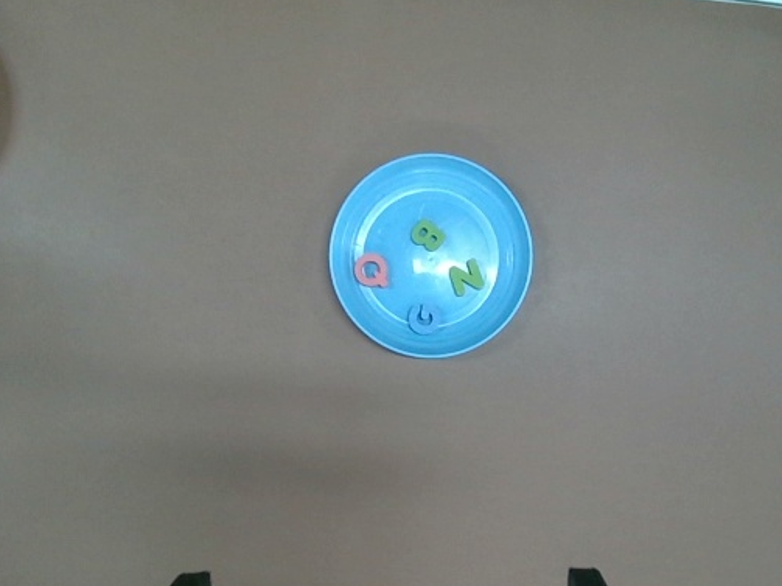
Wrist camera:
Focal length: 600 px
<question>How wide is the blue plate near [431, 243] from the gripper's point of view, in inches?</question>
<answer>~7.8 in</answer>
